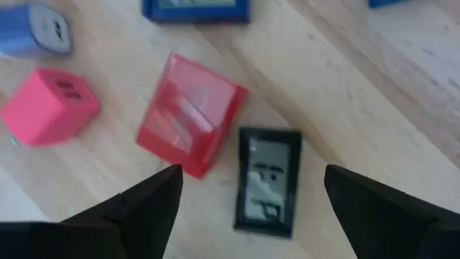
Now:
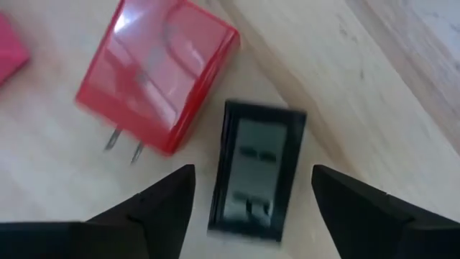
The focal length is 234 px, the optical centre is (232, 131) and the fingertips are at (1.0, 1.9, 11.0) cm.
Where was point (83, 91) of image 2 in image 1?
[142, 136]
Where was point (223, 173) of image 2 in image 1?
[242, 184]
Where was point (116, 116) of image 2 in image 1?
[165, 153]
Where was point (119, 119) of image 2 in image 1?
[167, 155]
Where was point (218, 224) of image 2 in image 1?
[241, 223]
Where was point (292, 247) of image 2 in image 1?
[303, 238]
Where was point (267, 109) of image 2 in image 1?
[273, 132]
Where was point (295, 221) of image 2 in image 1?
[303, 218]
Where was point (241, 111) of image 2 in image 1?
[252, 136]
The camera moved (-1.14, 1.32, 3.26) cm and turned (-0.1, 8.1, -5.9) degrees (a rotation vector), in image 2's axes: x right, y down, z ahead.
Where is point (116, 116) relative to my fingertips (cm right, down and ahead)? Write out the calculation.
Same point in image 1: (165, 153)
Lens distortion: small
With the camera's turn undone = (165, 153) rotated by (0.1, -8.1, 5.9) degrees = (125, 145)
Parallax in y = 145 - 116 = 29 px
Pixels from centre = 145 - 131 = 14 px
Depth = (focal length * move down - pixels from centre * move ahead) / parallax = (234 * 1.32 - 14 * 3.26) / 29 = (308.88 - 45.64) / 29 = 263.24 / 29 = 9.1 cm
Right of the camera = (x - centre x) * depth / focal length = (116 - 232) * 9.1 / 234 = -4.5 cm
Down from the camera = (y - centre y) * depth / focal length = (116 - 131) * 9.1 / 234 = -0.6 cm
From the fingertips = (right, down, depth) - fingertips = (-4.5, -0.6, 9.1) - (1.0, 1.9, 11.0) = (-5.5, -2.5, -1.9) cm
Is that point where the fingertips would close? no
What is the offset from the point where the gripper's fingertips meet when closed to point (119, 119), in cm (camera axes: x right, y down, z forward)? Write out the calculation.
Same point in image 1: (167, 155)
Lens distortion: small
With the camera's turn undone = (167, 155) rotated by (0.1, -8.1, 5.9) degrees = (127, 147)
Parallax in y = 147 - 119 = 28 px
Pixels from centre = 147 - 131 = 16 px
Depth = (focal length * move down - pixels from centre * move ahead) / parallax = (234 * 1.32 - 16 * 3.26) / 28 = (308.88 - 52.16) / 28 = 256.72 / 28 = 9.2 cm
Right of the camera = (x - centre x) * depth / focal length = (119 - 232) * 9.2 / 234 = -4.4 cm
Down from the camera = (y - centre y) * depth / focal length = (119 - 131) * 9.2 / 234 = -0.5 cm
From the fingertips = (right, down, depth) - fingertips = (-4.4, -0.5, 9.2) - (1.0, 1.9, 11.0) = (-5.4, -2.4, -1.8) cm
Is that point where the fingertips would close? no
